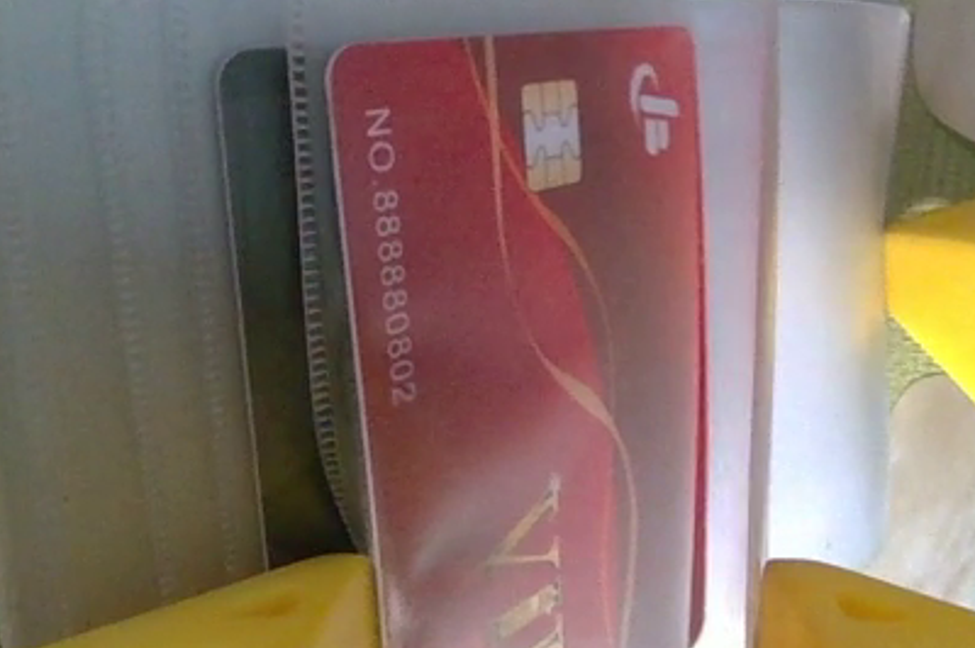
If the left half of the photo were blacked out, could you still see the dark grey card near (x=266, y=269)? no
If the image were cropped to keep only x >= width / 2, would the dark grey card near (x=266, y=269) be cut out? yes
